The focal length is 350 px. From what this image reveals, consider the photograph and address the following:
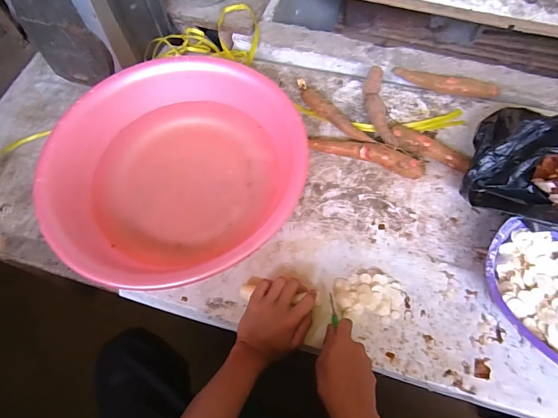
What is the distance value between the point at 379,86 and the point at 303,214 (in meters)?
0.312

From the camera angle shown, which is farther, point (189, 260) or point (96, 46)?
point (96, 46)

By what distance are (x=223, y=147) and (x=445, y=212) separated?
415 mm

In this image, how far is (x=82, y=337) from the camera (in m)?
1.097

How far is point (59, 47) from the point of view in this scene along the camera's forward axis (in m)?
0.682

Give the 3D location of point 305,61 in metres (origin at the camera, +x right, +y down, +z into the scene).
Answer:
(0.058, -0.331, 0.794)

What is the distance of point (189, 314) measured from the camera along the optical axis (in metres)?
0.560

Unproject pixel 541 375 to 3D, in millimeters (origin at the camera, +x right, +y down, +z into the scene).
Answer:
(368, 234, 499)

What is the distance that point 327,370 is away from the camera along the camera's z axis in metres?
0.439

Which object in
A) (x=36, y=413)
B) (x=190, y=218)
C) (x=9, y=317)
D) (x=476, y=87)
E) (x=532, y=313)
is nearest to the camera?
(x=532, y=313)

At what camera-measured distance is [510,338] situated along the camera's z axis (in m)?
0.520

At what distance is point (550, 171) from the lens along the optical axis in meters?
0.524

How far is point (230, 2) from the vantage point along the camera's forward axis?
0.804 meters

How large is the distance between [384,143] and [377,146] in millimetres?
19

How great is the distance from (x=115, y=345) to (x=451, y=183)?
0.661m

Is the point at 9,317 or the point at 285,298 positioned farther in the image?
the point at 9,317

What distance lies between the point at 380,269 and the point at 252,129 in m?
0.336

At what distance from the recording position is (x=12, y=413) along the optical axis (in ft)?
3.352

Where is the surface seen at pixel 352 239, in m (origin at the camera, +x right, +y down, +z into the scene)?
(0.123, 0.051, 0.590)

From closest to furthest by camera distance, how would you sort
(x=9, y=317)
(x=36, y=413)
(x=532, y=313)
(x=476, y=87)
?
(x=532, y=313)
(x=476, y=87)
(x=36, y=413)
(x=9, y=317)

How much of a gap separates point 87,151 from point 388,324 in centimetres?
58.3

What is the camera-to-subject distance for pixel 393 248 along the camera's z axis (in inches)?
23.09

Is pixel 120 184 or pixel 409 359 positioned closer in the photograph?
pixel 409 359
